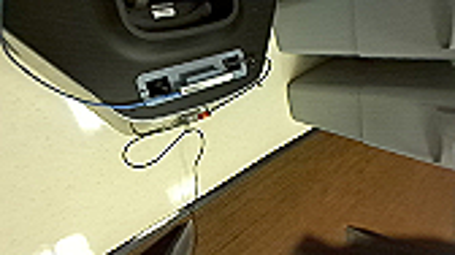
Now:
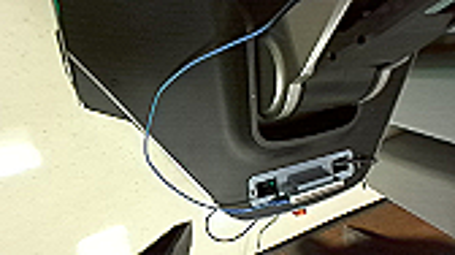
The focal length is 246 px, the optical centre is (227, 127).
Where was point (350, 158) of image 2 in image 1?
[241, 58]
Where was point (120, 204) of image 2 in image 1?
[36, 165]
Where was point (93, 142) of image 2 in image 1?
out of view
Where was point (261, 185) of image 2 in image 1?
[152, 85]
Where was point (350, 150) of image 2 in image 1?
[240, 50]
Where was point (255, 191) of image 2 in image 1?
[146, 90]
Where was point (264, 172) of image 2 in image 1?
[150, 71]
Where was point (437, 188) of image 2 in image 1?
[340, 99]
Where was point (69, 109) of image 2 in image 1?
out of view
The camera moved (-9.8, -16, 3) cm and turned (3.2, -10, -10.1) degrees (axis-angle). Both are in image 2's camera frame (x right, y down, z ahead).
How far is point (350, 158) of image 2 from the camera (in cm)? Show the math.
Match in image 1: (241, 58)
Lens distortion: small
Corrected for the turn = (241, 58) rotated by (-3.2, 10, 10.1) degrees = (295, 78)
Shift in y = 78 - 158 = -80 px
Pixels from centre = 78 - 127 = -49 px
Depth = (focal length * move down - pixels from centre * move ahead) / shift = (246 * (-16) - (-49) * 3) / (-80) = (-3936 - (-147)) / (-80) = -3789 / (-80) = 47.4 cm
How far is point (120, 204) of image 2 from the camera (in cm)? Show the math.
Match in image 1: (36, 165)
Lens distortion: small
Corrected for the turn = (36, 165) rotated by (-3.2, 10, 10.1) degrees = (92, 147)
Shift in y = 147 - 204 = -57 px
Pixels from centre = 147 - 127 = 20 px
Depth = (focal length * move down - pixels from centre * move ahead) / shift = (246 * (-16) - 20 * 3) / (-57) = (-3936 - 60) / (-57) = -3996 / (-57) = 70.1 cm
